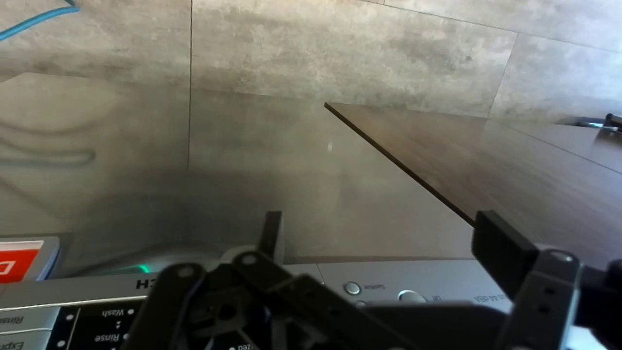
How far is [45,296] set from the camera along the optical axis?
0.20 metres

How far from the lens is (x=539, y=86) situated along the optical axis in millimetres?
1149

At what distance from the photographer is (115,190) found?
34.4 centimetres

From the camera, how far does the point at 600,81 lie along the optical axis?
3.980ft

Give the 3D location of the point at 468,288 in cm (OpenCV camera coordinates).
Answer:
(11.9, 8.5, 27.3)

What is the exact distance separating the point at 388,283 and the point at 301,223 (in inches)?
4.36

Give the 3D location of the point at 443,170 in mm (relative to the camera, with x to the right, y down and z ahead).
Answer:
(201, -10, 549)

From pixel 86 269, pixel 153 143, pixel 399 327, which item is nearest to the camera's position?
pixel 399 327

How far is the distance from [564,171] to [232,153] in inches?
23.63

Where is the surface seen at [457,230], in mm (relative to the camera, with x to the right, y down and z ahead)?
(153, 56, 378)

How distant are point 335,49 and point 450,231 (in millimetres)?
677

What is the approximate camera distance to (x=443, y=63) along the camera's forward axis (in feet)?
3.35

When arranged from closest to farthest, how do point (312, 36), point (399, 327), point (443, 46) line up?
point (399, 327) < point (312, 36) < point (443, 46)

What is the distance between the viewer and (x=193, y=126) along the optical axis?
563mm

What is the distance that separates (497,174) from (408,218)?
0.28m

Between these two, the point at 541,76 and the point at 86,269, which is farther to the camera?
the point at 541,76

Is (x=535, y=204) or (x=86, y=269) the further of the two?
(x=535, y=204)

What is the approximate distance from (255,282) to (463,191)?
44.1cm

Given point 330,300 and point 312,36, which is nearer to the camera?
point 330,300

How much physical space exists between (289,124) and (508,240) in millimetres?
556

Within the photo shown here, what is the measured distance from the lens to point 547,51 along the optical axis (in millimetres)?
1102

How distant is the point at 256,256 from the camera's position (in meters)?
0.12

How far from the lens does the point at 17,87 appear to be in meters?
0.59
